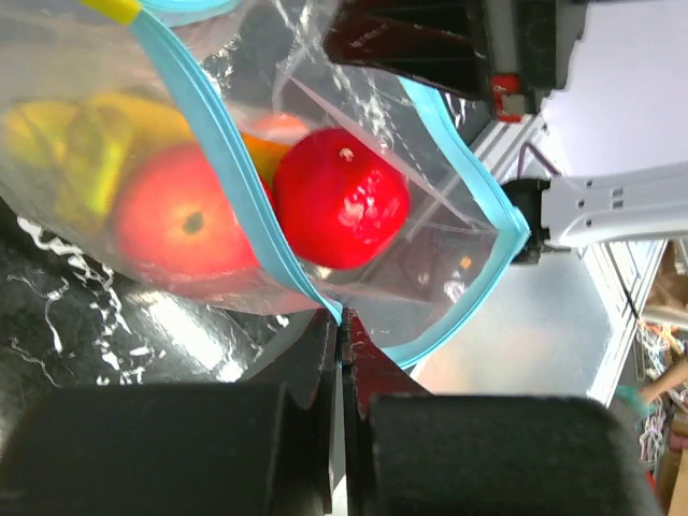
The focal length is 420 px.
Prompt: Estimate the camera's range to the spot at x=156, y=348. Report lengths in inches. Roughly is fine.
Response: 13 inches

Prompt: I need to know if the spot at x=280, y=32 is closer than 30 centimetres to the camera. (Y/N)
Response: N

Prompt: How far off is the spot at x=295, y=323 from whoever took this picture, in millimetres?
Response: 403 millimetres

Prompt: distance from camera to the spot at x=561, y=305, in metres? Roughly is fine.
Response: 0.71 metres

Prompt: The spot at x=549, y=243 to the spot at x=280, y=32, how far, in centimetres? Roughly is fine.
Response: 33 centimetres

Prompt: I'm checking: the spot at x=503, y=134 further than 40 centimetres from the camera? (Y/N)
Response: Y

